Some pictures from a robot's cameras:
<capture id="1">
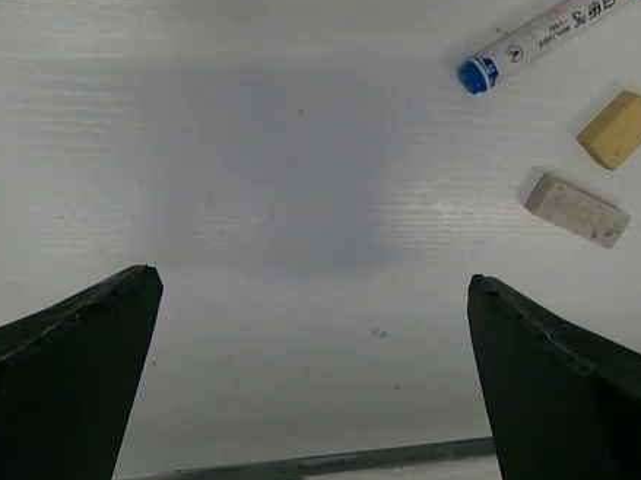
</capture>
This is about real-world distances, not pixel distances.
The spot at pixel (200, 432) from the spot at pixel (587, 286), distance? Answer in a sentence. The spot at pixel (200, 432) and the spot at pixel (587, 286) sit about 227 millimeters from each other.
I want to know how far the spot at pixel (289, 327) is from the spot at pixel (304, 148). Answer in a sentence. The actual distance between the spot at pixel (289, 327) and the spot at pixel (304, 148) is close to 94 millimeters.
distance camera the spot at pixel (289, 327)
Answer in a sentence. Along the camera's viewing axis, the spot at pixel (289, 327) is 293 millimeters out.
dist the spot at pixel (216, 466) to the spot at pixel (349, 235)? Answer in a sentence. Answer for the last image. A straight line from the spot at pixel (216, 466) to the spot at pixel (349, 235) would be 154 millimeters long.
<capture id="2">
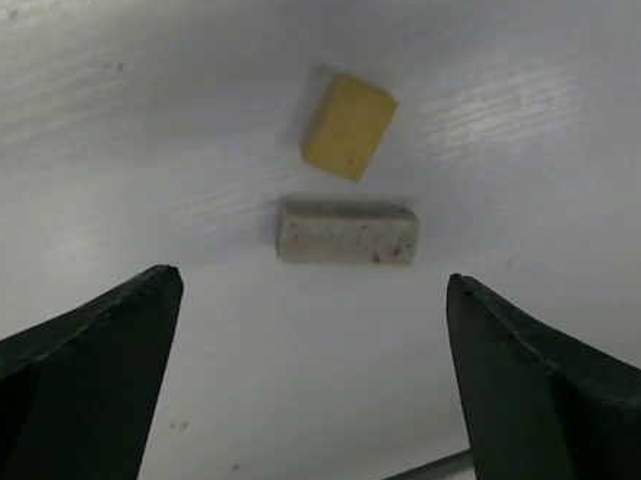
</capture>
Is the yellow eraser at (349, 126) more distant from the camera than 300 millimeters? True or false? false
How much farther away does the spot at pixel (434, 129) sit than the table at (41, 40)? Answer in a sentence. The spot at pixel (434, 129) is more remote from the camera than the table at (41, 40) by 38 millimeters.
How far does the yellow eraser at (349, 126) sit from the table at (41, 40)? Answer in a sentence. The straight-line distance between the table at (41, 40) and the yellow eraser at (349, 126) is 101 millimeters.
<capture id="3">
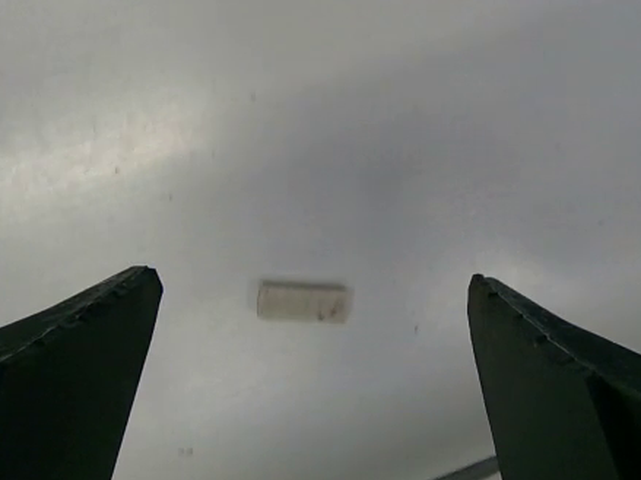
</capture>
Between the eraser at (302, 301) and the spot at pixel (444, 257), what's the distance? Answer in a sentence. The direct distance between the eraser at (302, 301) and the spot at pixel (444, 257) works out to 96 millimeters.
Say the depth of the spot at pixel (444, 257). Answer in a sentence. The scene depth at the spot at pixel (444, 257) is 369 millimeters.
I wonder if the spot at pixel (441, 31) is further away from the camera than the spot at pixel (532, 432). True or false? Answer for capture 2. true
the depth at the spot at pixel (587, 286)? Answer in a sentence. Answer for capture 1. The spot at pixel (587, 286) has a depth from the camera of 317 millimeters.
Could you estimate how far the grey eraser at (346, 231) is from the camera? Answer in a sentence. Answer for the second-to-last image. The scene depth at the grey eraser at (346, 231) is 216 millimeters.
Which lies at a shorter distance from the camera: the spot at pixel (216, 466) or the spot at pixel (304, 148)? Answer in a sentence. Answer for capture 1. Between the spot at pixel (216, 466) and the spot at pixel (304, 148), the one that comes first in depth is the spot at pixel (304, 148).
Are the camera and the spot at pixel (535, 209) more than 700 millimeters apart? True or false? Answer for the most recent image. false
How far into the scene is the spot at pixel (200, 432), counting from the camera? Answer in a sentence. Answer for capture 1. The scene depth at the spot at pixel (200, 432) is 312 millimeters.
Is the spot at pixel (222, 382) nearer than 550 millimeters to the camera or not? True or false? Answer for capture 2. true
